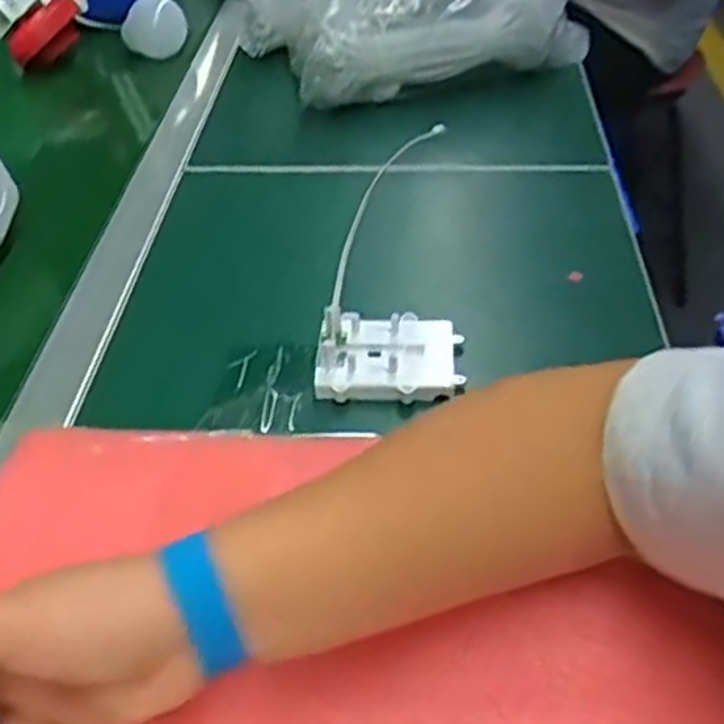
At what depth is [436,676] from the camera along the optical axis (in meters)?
0.348

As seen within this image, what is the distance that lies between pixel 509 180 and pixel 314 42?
226 millimetres

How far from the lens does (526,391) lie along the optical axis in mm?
348

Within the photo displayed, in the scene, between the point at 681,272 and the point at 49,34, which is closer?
the point at 49,34

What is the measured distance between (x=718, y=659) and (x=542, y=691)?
73 millimetres

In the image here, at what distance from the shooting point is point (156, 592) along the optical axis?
0.285 meters

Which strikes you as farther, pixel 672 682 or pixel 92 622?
pixel 672 682

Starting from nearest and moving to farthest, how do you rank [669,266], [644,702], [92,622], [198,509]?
[92,622]
[644,702]
[198,509]
[669,266]

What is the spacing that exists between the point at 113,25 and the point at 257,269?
1.212 feet

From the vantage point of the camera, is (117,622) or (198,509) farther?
(198,509)

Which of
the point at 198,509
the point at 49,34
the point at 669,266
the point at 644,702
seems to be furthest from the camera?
the point at 669,266

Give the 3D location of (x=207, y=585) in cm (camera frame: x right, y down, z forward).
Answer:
(-5.5, 8.0, 29.6)

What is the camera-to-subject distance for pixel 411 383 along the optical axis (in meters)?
0.476

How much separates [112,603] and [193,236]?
1.665 feet

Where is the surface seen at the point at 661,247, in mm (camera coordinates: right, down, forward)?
(533, -205, 1504)

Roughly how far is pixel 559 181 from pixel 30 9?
583mm

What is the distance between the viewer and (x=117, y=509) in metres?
0.438

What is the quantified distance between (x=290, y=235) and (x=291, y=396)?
0.285 metres

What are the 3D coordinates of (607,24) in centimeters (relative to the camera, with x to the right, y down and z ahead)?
(39.1, -53.9, 134.6)

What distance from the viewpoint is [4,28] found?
85.5cm

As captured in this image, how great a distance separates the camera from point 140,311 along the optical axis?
78.6 cm

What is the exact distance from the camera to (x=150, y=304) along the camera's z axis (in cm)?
78.6

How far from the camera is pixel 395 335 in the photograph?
0.509 metres
